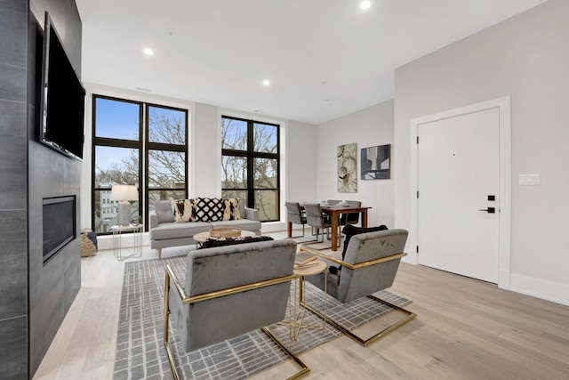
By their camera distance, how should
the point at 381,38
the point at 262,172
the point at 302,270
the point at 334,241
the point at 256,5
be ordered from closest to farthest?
the point at 302,270
the point at 256,5
the point at 381,38
the point at 334,241
the point at 262,172

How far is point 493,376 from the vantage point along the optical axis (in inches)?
58.8

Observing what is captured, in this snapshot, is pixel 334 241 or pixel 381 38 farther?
pixel 334 241

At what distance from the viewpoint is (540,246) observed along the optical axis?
257 cm

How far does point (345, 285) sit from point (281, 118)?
5413 millimetres

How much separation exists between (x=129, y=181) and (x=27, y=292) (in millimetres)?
3844

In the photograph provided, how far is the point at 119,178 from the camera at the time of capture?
4801mm

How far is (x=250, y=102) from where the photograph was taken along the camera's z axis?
542 cm

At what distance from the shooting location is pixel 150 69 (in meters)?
3.88

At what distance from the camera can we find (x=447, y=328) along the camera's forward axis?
2.01 metres

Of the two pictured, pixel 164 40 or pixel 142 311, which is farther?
pixel 164 40

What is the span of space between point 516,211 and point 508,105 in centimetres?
118

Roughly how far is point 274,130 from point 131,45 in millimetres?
3995

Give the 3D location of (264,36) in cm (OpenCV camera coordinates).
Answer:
(-25, -188, 304)

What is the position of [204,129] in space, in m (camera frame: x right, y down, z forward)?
(-1.74, -1.32, 5.42)

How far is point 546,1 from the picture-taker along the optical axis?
2.49 meters

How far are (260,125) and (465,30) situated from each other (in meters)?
4.61

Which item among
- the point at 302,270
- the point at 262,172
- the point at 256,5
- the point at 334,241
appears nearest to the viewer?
the point at 302,270

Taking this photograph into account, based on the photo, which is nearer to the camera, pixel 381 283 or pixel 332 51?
pixel 381 283

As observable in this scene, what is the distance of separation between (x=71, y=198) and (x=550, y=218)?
4883 mm

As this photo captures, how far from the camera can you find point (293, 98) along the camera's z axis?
5.16 m

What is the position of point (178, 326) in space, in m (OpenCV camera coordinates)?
(-0.64, 0.82, 1.49)

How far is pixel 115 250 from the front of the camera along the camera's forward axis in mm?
4418
